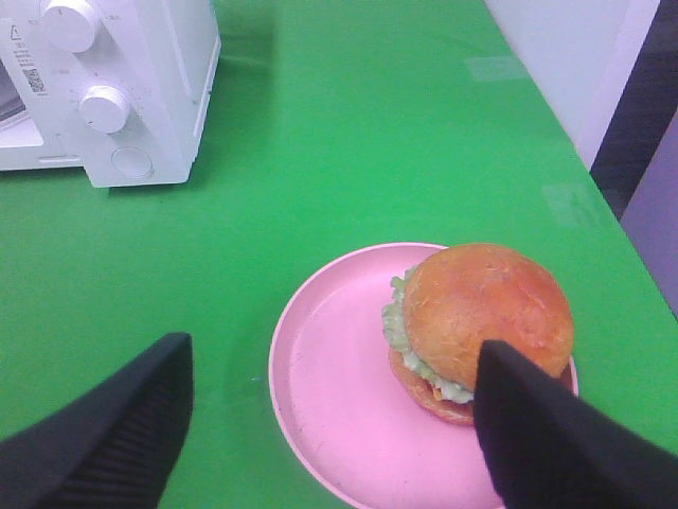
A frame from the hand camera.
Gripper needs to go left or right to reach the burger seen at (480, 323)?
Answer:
Right.
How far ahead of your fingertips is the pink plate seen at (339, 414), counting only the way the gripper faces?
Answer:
19.9 centimetres.
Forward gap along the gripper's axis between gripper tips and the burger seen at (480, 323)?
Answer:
16.8 centimetres.
